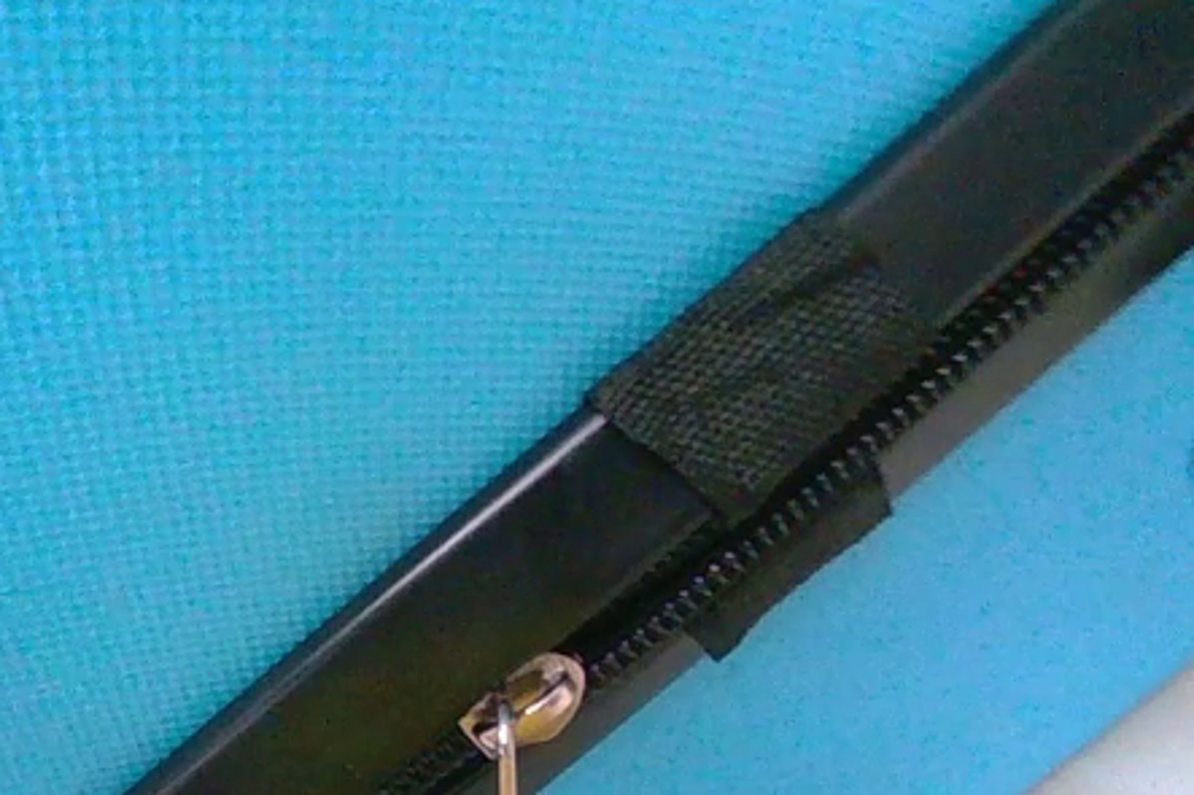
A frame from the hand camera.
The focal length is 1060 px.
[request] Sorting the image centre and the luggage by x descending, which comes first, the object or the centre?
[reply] the centre
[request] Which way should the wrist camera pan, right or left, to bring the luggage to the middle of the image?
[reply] left
